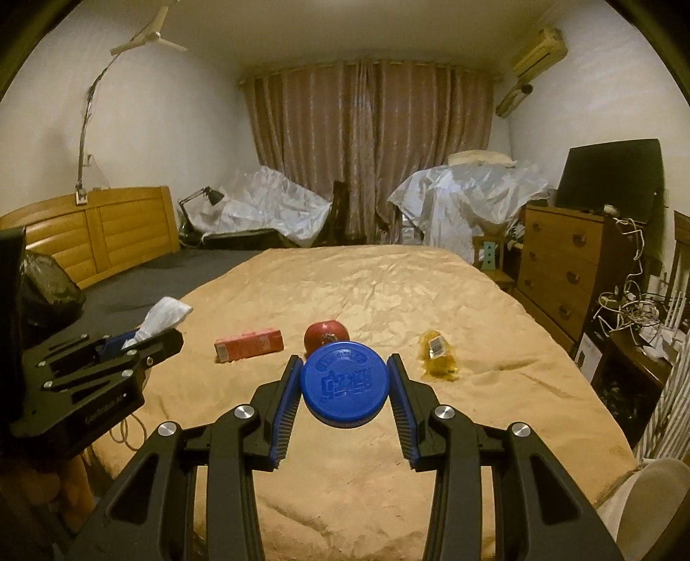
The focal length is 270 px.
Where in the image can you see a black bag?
[48, 285]

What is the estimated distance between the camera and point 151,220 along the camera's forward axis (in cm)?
137.5

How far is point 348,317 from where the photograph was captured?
2.000 feet

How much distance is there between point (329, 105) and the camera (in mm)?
2201

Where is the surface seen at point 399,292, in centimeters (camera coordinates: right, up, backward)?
(16.3, -0.2, -75.9)

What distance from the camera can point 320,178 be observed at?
2.48 metres

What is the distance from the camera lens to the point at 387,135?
224.5 centimetres

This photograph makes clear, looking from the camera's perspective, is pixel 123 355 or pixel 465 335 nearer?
pixel 123 355

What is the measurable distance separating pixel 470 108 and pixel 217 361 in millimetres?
3063

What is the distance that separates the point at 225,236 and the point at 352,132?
1.59m

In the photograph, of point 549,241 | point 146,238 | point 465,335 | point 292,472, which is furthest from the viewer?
point 146,238

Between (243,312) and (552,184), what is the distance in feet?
7.44

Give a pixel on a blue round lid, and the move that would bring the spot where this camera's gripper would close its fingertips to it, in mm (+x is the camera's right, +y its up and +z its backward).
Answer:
(344, 383), offset (-1, -1, 27)

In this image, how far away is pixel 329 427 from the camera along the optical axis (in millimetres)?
299

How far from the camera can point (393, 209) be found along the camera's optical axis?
2366mm

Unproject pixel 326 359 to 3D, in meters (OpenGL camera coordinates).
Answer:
(-0.007, -0.029, -0.110)

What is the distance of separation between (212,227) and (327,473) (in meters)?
1.95

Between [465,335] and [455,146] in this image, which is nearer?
[465,335]

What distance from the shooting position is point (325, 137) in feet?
7.62
